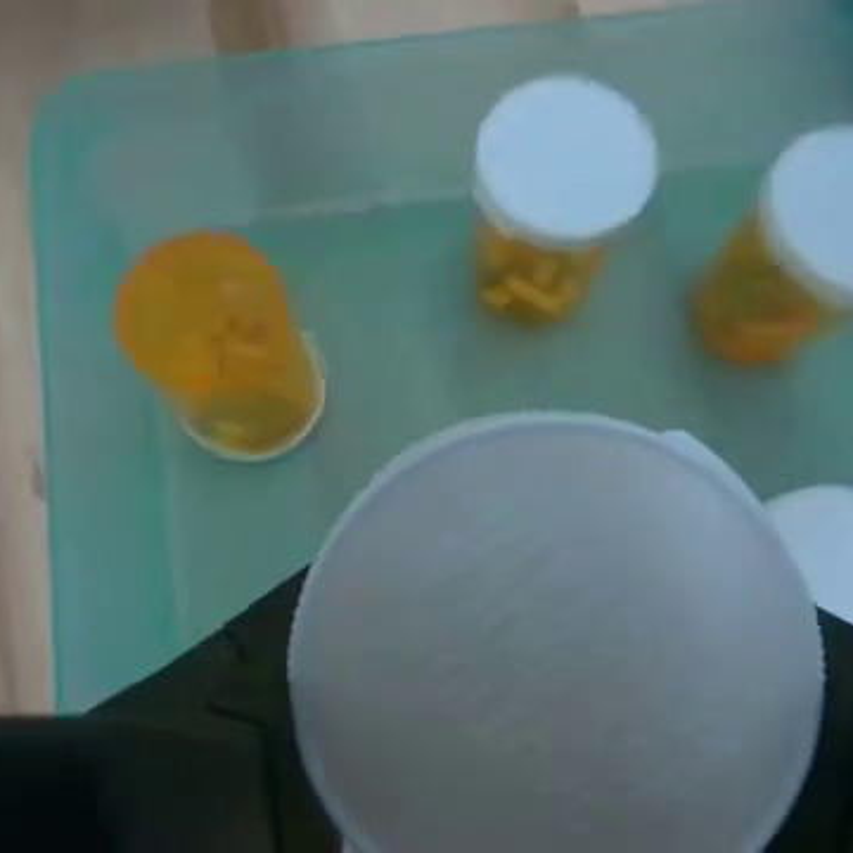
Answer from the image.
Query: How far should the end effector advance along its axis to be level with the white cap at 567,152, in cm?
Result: Roughly 11.7 cm.
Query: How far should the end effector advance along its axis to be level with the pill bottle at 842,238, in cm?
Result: Roughly 11.4 cm.
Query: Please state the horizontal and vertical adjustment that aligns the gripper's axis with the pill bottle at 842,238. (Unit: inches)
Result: Move 3.8 in to the right and 1.3 in up.
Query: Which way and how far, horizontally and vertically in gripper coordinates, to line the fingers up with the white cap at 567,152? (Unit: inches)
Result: The alignment correction needed for the white cap at 567,152 in gripper coordinates is 0.9 in to the right and 2.1 in up.
